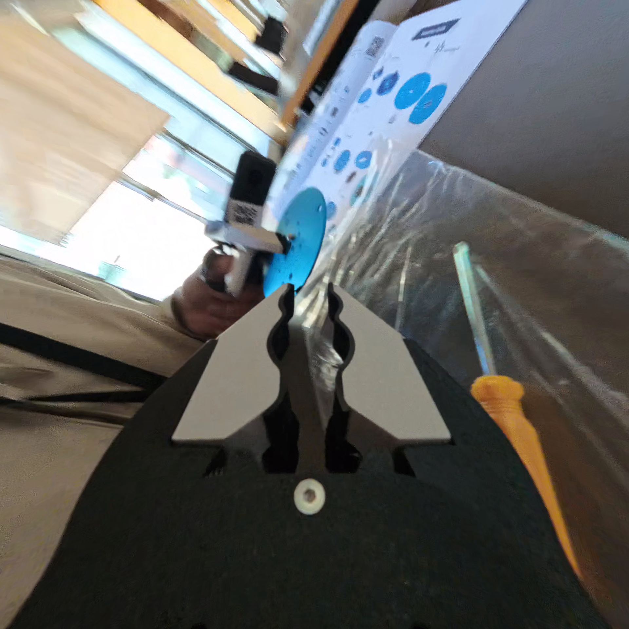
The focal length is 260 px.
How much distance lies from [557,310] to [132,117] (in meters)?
3.681

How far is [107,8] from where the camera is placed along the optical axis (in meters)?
3.141

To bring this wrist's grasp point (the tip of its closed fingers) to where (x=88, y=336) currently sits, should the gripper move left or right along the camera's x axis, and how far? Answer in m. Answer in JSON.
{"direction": "left", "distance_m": 0.223}

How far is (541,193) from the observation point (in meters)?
0.126

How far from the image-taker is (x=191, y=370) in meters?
0.082

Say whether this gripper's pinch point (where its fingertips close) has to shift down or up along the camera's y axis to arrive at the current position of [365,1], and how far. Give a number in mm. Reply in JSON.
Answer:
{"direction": "up", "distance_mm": 830}

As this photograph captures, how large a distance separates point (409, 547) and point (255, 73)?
70.04 inches

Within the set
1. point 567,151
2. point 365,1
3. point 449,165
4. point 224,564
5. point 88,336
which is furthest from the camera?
point 365,1

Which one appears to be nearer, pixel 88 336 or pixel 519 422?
pixel 519 422

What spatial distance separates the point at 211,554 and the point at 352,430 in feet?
0.130

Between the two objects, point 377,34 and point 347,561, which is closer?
point 347,561

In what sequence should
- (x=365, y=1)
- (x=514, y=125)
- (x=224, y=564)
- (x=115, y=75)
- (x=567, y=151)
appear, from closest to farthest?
(x=224, y=564)
(x=567, y=151)
(x=514, y=125)
(x=365, y=1)
(x=115, y=75)

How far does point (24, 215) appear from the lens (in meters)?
1.647

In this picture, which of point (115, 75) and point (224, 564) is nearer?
point (224, 564)

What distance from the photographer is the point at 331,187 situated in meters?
0.327

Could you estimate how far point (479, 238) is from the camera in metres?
0.144

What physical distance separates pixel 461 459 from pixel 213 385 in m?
0.066

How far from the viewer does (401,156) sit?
22.9 centimetres

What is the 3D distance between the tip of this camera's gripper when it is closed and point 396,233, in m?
0.092

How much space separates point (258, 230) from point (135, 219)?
2.751 m

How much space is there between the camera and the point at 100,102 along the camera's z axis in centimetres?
244.1

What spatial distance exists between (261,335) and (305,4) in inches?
96.43

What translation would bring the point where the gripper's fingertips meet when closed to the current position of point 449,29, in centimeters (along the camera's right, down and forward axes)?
(12.0, -23.7, 8.1)

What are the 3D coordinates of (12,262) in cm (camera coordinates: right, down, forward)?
(-33.1, -5.7, 28.9)

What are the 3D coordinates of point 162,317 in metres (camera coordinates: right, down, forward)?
(-0.185, 0.003, 0.321)

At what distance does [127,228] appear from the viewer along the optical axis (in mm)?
2240

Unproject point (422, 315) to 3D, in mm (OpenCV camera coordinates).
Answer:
(64, 0, 157)
